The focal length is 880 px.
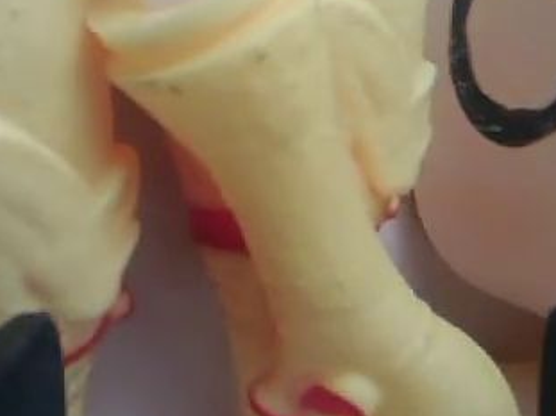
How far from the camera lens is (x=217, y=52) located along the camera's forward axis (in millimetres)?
137

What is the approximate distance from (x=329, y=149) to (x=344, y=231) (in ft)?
0.061

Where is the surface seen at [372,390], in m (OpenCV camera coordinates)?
(0.020, 0.038, 0.188)

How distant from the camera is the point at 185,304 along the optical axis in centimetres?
25.3

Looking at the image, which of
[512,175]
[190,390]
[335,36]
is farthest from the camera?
[190,390]

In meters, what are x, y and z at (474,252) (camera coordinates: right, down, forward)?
(0.059, 0.013, 0.263)

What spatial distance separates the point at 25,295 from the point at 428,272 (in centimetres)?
16.3

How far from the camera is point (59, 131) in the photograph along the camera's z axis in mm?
154

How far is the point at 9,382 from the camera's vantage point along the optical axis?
102 millimetres

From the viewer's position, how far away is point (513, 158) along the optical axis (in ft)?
0.770

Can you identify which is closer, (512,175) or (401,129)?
(401,129)

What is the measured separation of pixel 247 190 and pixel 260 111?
1.9cm

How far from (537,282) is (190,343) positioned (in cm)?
9.8

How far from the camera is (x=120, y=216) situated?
17.0 centimetres

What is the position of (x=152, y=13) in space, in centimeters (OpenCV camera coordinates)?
(-2.0, -3.1, 14.0)

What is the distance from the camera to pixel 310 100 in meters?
0.149

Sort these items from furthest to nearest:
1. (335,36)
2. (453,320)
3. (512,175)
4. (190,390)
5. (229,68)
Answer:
1. (453,320)
2. (190,390)
3. (512,175)
4. (335,36)
5. (229,68)

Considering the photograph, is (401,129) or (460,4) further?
(460,4)

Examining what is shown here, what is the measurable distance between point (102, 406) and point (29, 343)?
5.59 inches

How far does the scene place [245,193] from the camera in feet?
0.523

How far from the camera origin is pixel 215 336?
259 millimetres

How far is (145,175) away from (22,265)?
0.280 ft

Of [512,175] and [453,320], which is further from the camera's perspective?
[453,320]
